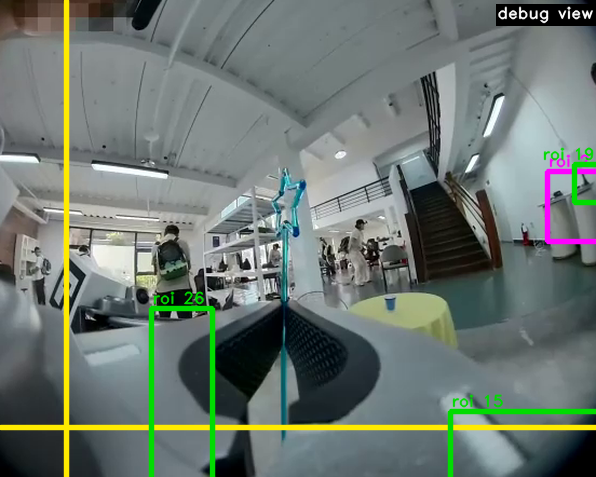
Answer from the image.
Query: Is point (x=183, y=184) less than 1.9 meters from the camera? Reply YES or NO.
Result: NO
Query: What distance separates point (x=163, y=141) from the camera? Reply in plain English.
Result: It's 1.58 meters away.
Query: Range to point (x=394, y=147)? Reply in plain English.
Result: It's 5.89 meters away.
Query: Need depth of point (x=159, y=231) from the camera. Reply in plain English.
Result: It's roughly 4.56 meters from the lens.
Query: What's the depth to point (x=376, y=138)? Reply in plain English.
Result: Its depth is about 6.18 meters.
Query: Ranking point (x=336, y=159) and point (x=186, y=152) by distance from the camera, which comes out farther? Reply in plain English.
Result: Point (x=336, y=159) is further.
